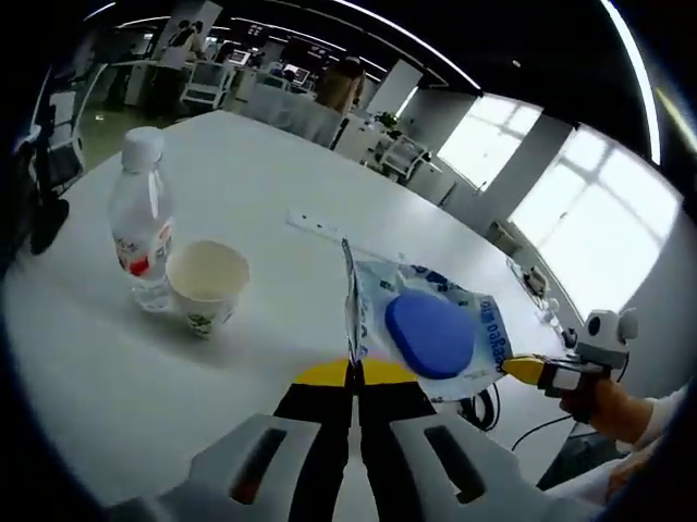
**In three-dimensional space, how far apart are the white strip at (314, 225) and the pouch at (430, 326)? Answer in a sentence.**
My estimate is 30.8 centimeters.

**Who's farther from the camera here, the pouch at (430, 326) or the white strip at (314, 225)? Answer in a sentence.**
The farther one is the white strip.

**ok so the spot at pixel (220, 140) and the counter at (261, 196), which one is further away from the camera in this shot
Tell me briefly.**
Probably the spot at pixel (220, 140).

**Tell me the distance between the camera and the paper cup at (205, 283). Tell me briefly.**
About 18.4 centimeters.

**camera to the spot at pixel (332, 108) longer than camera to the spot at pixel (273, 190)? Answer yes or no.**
yes

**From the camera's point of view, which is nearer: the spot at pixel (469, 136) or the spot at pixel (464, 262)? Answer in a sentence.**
It's the spot at pixel (464, 262).

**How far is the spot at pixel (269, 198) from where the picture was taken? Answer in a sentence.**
I'd estimate 41.8 centimeters.

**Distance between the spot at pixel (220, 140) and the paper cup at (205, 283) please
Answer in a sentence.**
I'd say 51.6 centimeters.

